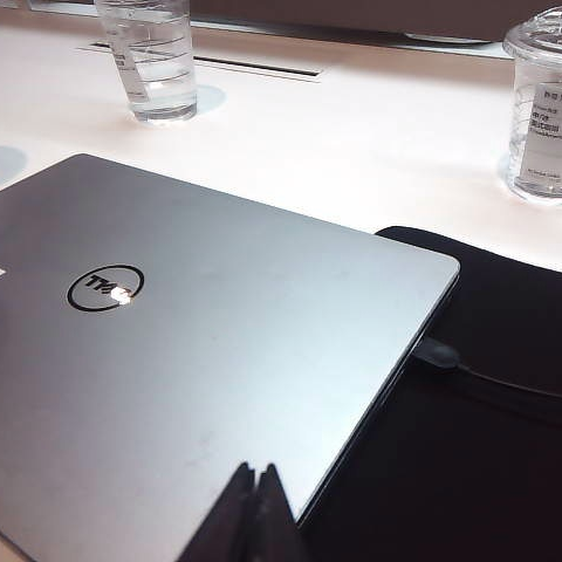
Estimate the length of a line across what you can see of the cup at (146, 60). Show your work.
True size ≈ 7.3 cm
Opposite edges: (116, 63), (193, 56)
Size in pixels = √((193 - 116)² + (63 - 56)²) = 77 px
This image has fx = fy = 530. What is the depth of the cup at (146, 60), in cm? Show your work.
Depth = focal length × true size / size in pixels = 530 × 7.3 / 77 = 50.2 cm
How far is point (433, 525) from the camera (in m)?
0.20
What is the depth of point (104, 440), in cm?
21.5
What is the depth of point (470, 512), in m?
0.20
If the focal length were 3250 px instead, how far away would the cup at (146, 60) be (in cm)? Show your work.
Depth = focal length × true size / size in pixels = 3250 × 7.3 / 77 = 308.1 cm
